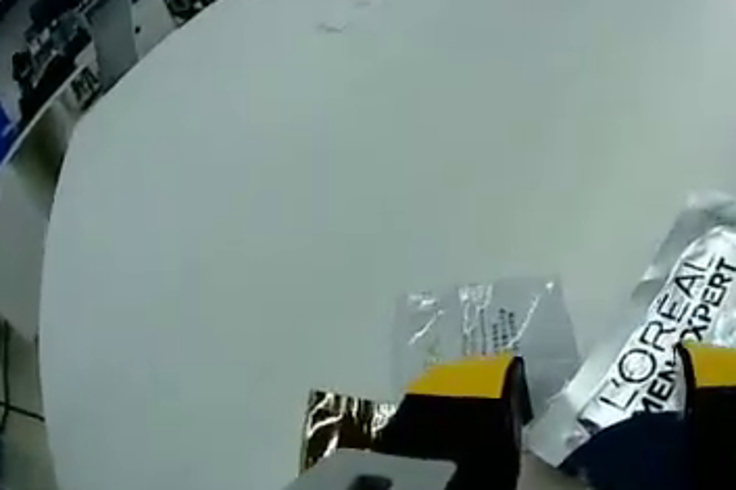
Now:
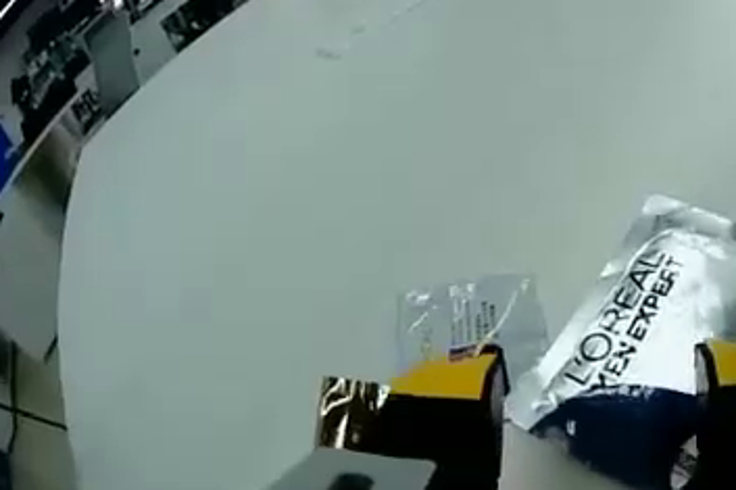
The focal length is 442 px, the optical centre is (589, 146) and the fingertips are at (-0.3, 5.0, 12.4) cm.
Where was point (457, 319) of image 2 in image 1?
[470, 328]
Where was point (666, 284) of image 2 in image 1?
[718, 291]
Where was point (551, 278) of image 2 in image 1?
[580, 281]
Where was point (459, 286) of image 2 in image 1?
[472, 289]
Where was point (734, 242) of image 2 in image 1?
out of view
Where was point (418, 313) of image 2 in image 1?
[422, 320]
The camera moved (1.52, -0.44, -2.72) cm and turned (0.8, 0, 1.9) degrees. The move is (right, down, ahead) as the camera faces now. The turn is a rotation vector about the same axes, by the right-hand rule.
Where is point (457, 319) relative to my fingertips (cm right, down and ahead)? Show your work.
Match in image 1: (470, 328)
Lens distortion: large, but it mostly cancels out here
Corrected for the turn = (470, 328) rotated by (-0.8, 0, -1.9) degrees = (476, 339)
Disparity in y = 339 - 319 = 20 px
Pixels from centre = 339 - 146 = 193 px
Depth = (focal length * move down - pixels from centre * move ahead) / disparity = (442 * (-0.44) - 193 * (-2.72)) / 20 = (-194.48 - (-524.96)) / 20 = 330.48 / 20 = 16.5 cm
Right of the camera: about -5.4 cm
Down from the camera: about 7.1 cm
From the fingertips = (right, down, depth) - fingertips = (-5.4, 7.1, 16.5) - (-0.3, 5.0, 12.4) = (-5.1, 2.1, 4.1) cm
Between the fingers? no
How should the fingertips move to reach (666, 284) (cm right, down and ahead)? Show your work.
Match in image 1: (718, 291)
Lens distortion: too large to triangulate
Depth by eye: about 16.9 cm
Right of the camera: about 3.1 cm
Down from the camera: about 5.5 cm
From the fingertips = (right, down, depth) - fingertips = (3.1, 5.5, 16.9) - (-0.3, 5.0, 12.4) = (3.4, 0.5, 4.5) cm
Between the fingers? no
